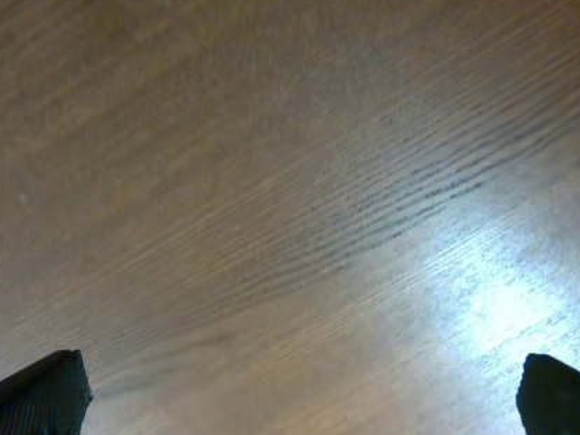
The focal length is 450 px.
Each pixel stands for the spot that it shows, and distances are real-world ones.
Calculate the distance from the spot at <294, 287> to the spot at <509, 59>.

159 millimeters

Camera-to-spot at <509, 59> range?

217 millimeters

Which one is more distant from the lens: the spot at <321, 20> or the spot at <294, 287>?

The spot at <294, 287>

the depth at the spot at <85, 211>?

221 millimeters

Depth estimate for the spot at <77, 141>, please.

209 millimeters

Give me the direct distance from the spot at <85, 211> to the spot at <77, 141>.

34 millimeters

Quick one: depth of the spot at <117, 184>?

218 millimeters

